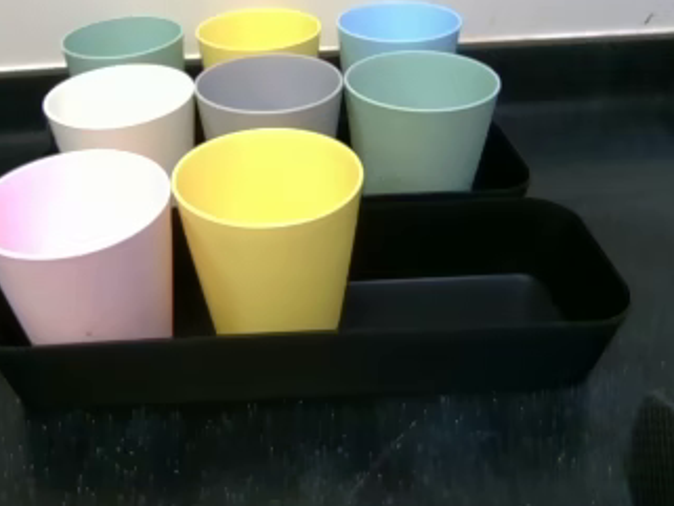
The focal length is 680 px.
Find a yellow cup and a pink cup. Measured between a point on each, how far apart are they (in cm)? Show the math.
Yellow cup: at (267, 181), depth ≈ 30.7 cm
Pink cup: at (70, 219), depth ≈ 29.2 cm
Offset in the image plane ≈ 8.6 cm
Depth offset = 30.7 − 29.2 = 1.5 cm
Straight-line distance = √(offset in the image plane² + depth offset²) = √(8.6² + 1.5²) = 8.7 cm
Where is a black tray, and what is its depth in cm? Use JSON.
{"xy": [486, 303], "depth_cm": 33.2}
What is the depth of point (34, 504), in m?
0.255
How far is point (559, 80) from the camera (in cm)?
52.3
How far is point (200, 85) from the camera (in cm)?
36.2
